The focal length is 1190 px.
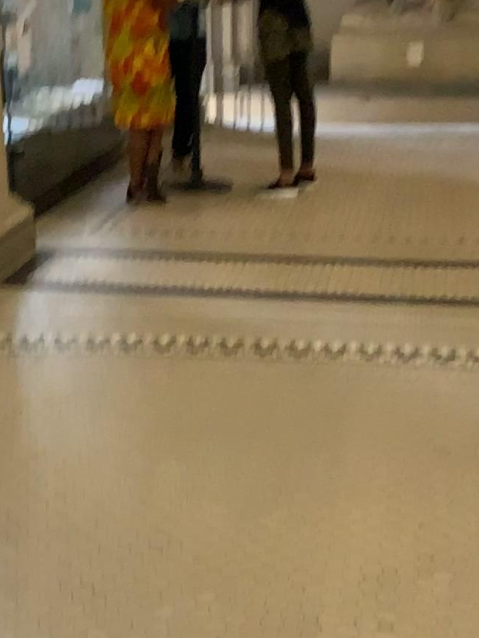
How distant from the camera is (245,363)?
4.09 metres

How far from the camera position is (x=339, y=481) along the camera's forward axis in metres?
3.22

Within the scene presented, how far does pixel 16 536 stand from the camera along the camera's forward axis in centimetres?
289

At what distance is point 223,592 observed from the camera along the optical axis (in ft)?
8.71

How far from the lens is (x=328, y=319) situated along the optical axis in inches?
174

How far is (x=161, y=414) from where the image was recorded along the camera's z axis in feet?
12.0
